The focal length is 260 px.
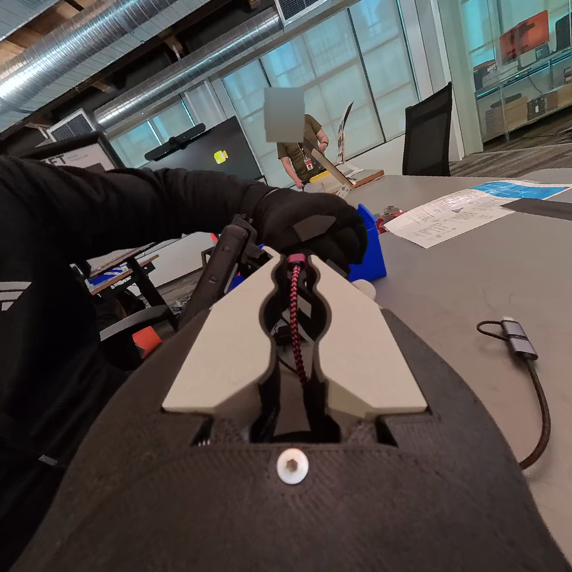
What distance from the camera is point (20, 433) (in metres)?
0.267

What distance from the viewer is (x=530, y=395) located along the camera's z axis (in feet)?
0.640

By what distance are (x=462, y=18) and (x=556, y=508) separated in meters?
5.687

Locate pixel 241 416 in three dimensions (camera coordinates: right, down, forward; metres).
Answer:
(-0.011, 0.033, 0.069)

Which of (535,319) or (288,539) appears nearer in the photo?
(288,539)

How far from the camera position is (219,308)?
9.5 centimetres

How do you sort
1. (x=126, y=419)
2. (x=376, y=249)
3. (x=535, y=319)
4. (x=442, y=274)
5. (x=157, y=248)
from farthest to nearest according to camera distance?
(x=157, y=248) > (x=376, y=249) > (x=442, y=274) > (x=535, y=319) > (x=126, y=419)

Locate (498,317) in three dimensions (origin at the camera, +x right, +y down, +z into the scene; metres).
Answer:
(0.226, 0.033, 0.272)

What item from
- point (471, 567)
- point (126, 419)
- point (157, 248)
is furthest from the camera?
point (157, 248)

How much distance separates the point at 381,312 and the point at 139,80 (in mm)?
5625

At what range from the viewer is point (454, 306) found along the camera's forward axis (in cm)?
31.7

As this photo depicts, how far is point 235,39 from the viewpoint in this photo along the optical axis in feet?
11.742

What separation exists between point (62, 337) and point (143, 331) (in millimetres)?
2442

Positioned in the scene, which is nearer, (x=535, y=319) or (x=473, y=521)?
(x=473, y=521)

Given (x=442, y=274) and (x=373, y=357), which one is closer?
(x=373, y=357)

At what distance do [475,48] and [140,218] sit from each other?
570.4cm

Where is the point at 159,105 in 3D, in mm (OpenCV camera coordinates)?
(-2121, -3045, 4532)

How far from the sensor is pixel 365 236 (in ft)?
0.895

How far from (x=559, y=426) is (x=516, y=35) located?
19.087 ft

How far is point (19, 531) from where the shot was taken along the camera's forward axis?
0.816 feet

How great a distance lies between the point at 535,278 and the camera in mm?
296

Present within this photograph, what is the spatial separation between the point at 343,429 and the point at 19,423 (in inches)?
13.82

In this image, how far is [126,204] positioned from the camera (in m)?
0.363
